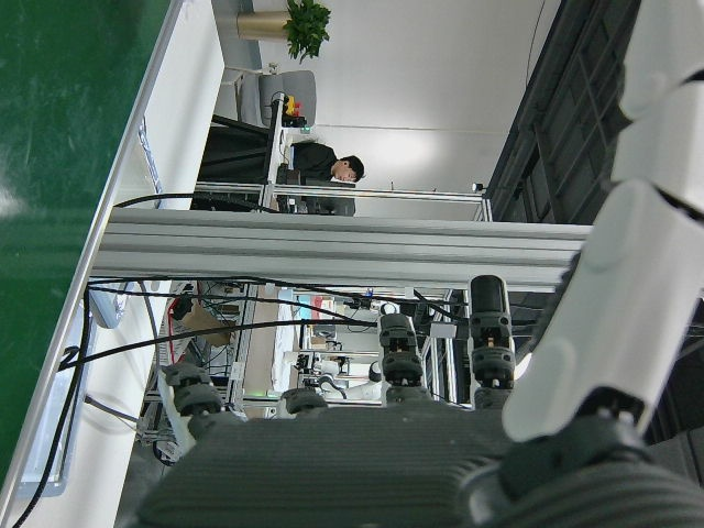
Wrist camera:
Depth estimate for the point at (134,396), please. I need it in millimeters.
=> 1033
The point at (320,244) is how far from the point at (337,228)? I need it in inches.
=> 1.0
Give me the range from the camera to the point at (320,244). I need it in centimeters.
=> 46.7
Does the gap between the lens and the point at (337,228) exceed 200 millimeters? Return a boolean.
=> true
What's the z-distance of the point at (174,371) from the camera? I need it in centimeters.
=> 22.4
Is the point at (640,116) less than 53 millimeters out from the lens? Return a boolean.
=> false
